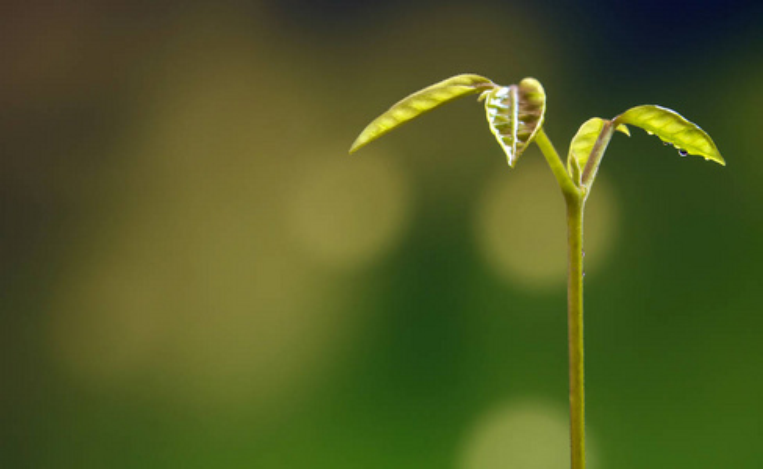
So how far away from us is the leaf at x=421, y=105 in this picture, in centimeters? 20.0 cm
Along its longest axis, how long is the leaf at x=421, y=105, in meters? 0.026 m
